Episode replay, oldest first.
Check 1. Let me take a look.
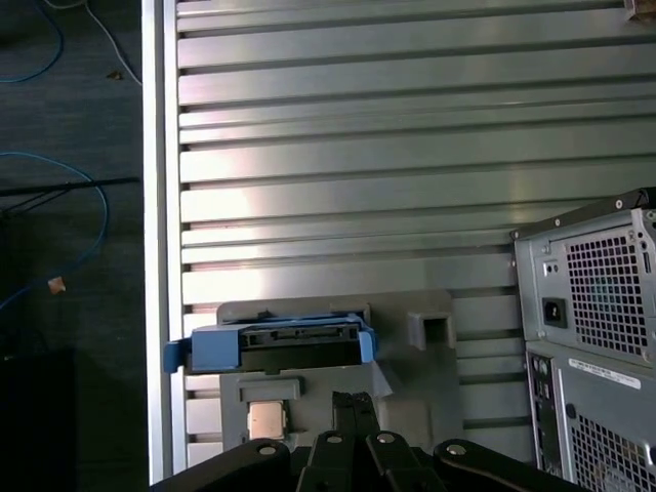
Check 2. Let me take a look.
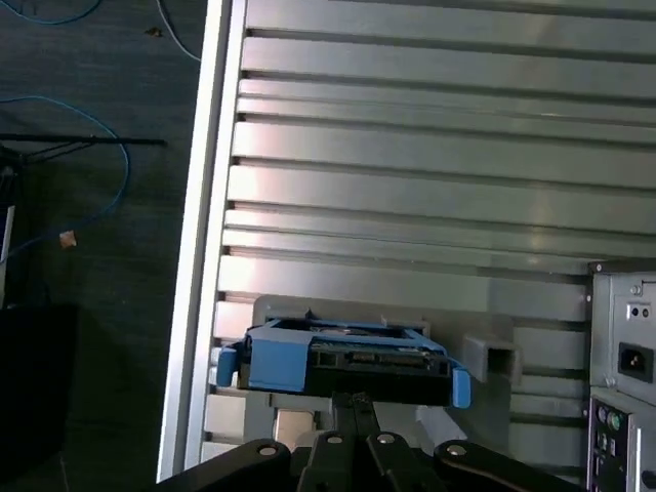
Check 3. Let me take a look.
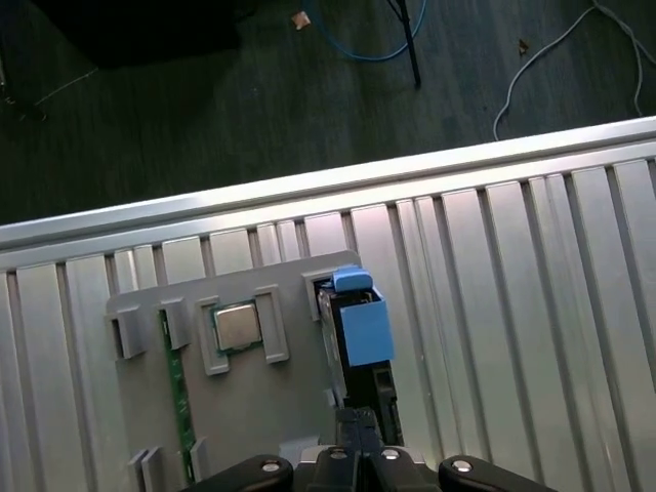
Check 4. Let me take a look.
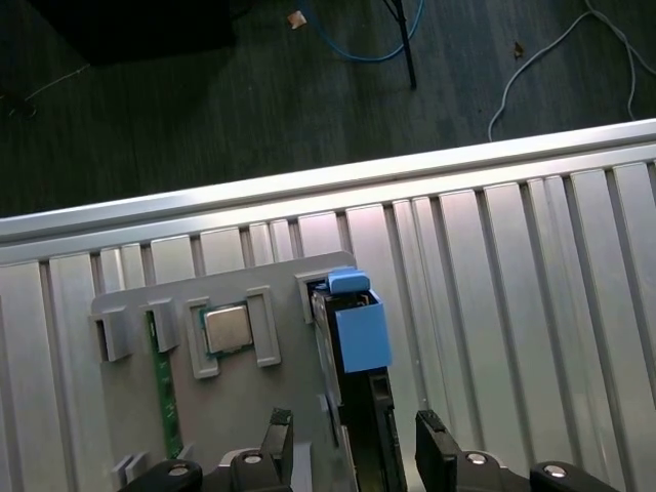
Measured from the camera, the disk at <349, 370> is 16.7 centimeters away.
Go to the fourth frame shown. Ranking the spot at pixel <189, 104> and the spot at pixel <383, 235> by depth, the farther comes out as the spot at pixel <189, 104>.
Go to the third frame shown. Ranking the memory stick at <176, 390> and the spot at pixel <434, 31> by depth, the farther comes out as the spot at pixel <434, 31>.
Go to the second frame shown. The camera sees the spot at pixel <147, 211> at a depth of 118.3 centimeters.
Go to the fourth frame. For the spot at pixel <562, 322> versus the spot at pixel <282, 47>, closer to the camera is the spot at pixel <562, 322>.
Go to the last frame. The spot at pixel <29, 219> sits 31.1 centimeters from the camera.
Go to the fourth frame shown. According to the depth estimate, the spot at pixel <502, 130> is 121.1 centimeters from the camera.
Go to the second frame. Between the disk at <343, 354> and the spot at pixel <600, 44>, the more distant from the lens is the spot at pixel <600, 44>.
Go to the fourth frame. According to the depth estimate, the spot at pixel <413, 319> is 32.9 centimeters from the camera.
